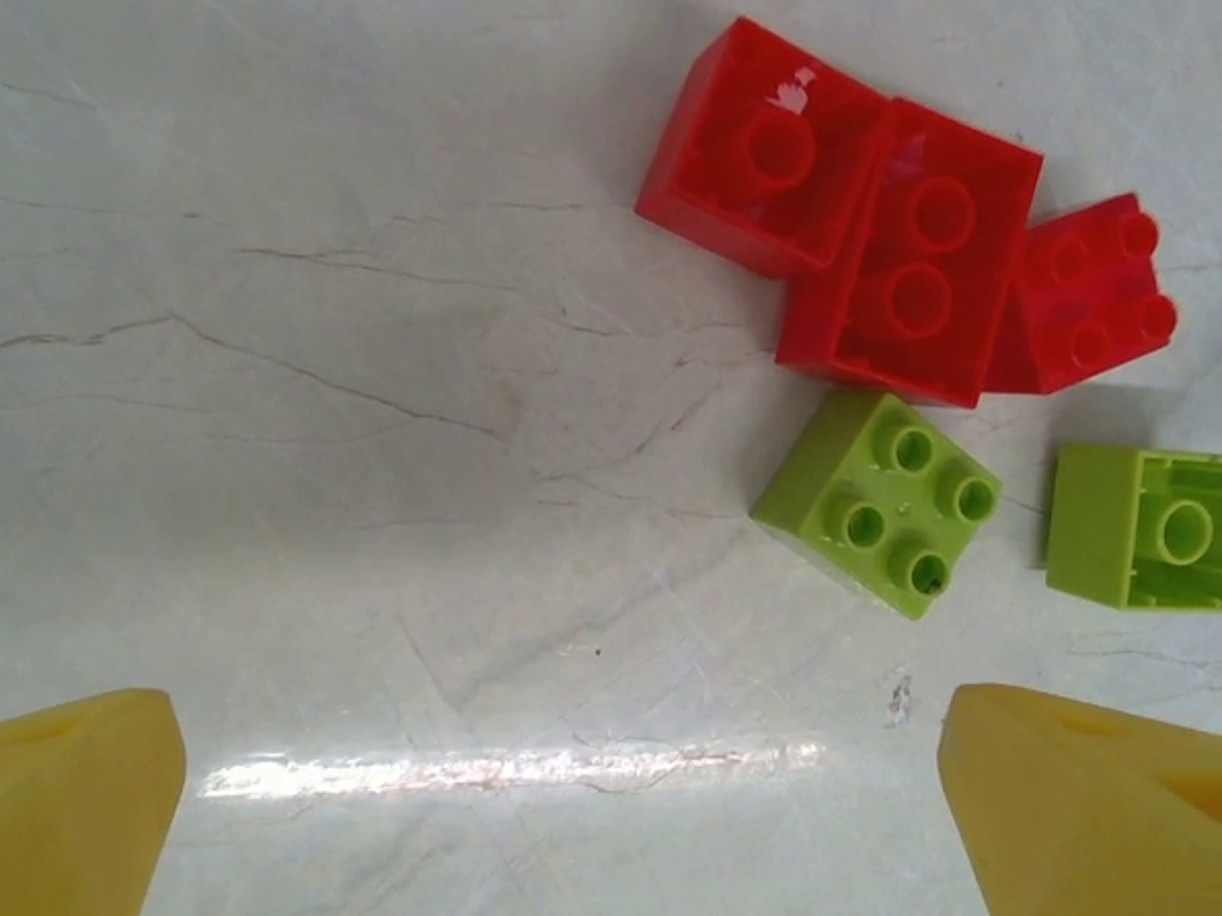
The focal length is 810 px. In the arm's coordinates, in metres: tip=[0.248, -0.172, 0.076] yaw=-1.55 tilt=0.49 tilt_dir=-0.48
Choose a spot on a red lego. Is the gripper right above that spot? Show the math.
Red lego: pixel (767, 150)
Spot straight below the gripper: (478, 606)
Error right in the picture ≈ 0.046 m
Error up in the picture ≈ 0.080 m
Picture right, in the arm's axes = (cos(yaw), sin(yaw)) = (cos(-1.55), sin(-1.55)) = (0.021, -1.000)
Picture up, in the arm's axes = (-sin(yaw), cos(yaw)) = (1.000, 0.021)
Move = error right × picture right + error up × picture up = 0.046 × (0.021, -1.000) + 0.080 × (1.000, 0.021) = (0.081, -0.044) m
Goal = tip + move = (0.248, -0.172) + (0.081, -0.044) = (0.329, -0.216) m
Length of the move = √(0.081² + (-0.044)²) = 0.092 m
Lined up (within 0.02 m)? 0.092 ≥ 0.02, so no
